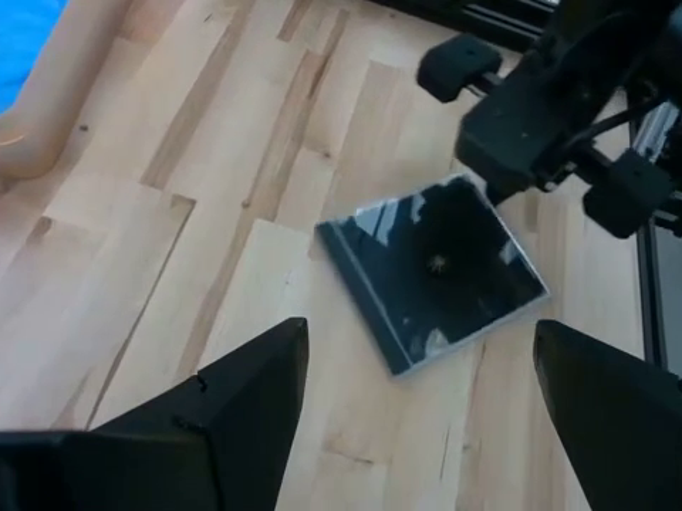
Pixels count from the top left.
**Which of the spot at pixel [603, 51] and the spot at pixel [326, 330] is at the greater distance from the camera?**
spot at pixel [326, 330]

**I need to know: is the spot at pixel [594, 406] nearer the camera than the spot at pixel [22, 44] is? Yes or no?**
Yes

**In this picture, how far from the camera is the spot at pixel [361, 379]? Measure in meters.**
0.30

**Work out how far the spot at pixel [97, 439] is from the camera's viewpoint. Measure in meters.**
0.04

